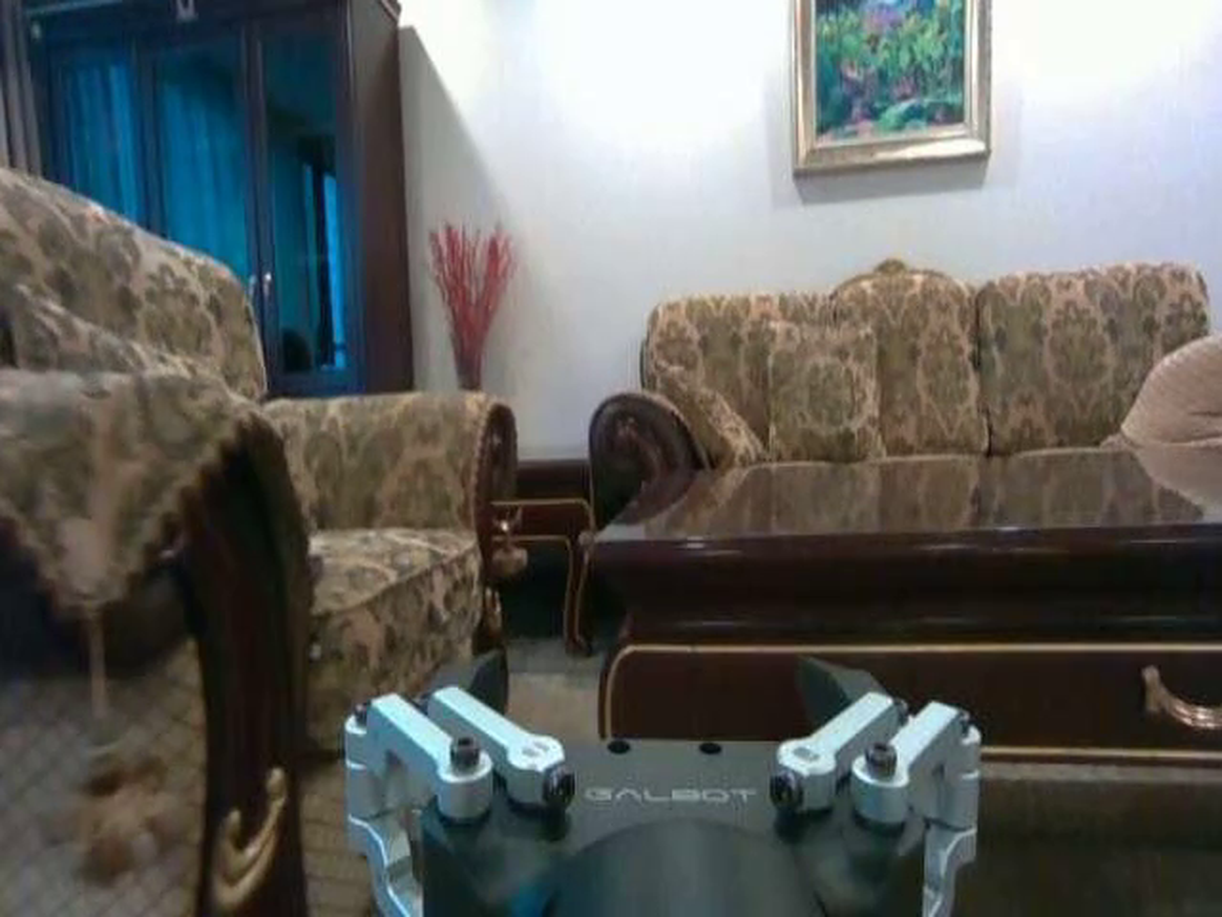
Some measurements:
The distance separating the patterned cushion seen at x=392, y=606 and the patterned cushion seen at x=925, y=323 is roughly 214.5 cm.
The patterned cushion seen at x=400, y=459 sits 142.7 cm from the camera.
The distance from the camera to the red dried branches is 277.3 cm.
